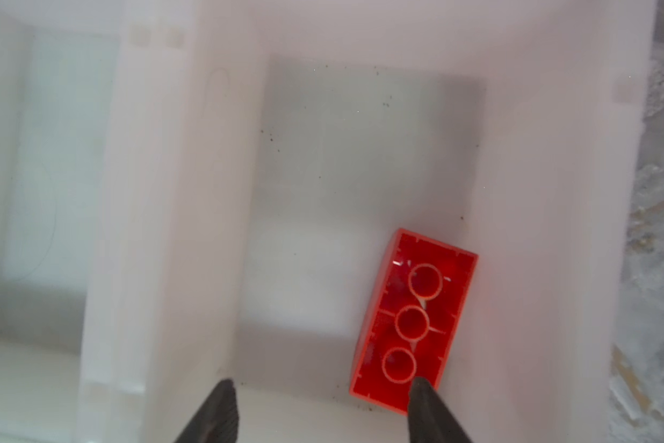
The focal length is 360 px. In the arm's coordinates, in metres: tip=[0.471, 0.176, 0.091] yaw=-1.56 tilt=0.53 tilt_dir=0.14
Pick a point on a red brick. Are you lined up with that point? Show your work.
Red brick: at (411, 320)
Going straight down, the gripper lands at: (330, 325)
Offset right in the image ≈ 0.033 m
Offset up in the image ≈ 0.008 m
Image right, in the arm's axes = (cos(yaw), sin(yaw)) = (cos(-1.56), sin(-1.56)) = (0.011, -1.000)
Image up, in the arm's axes = (-sin(yaw), cos(yaw)) = (1.000, 0.011)
Move = offset right · image right + offset up · image up = 0.033 · (0.011, -1.000) + 0.008 · (1.000, 0.011) = (0.008, -0.033) m
New position = tip + move = (0.471, 0.176) + (0.008, -0.033) = (0.479, 0.143) m
Length of the move = √(0.008² + (-0.033)²) = 0.034 m
Lined up (within 0.02 m)? 0.034 ≥ 0.02, so no
